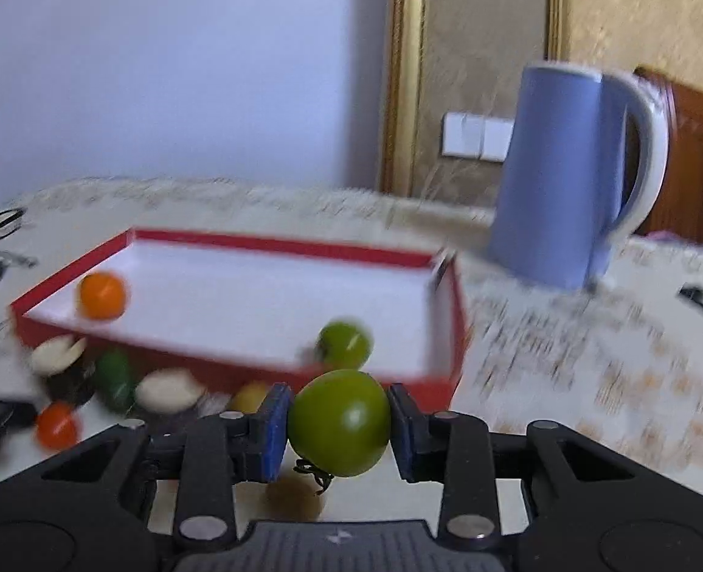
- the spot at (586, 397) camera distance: 27.0 centimeters.
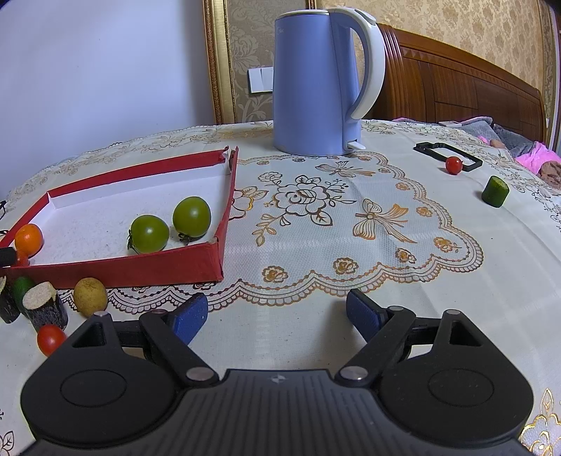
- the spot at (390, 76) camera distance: 78.8 centimeters.
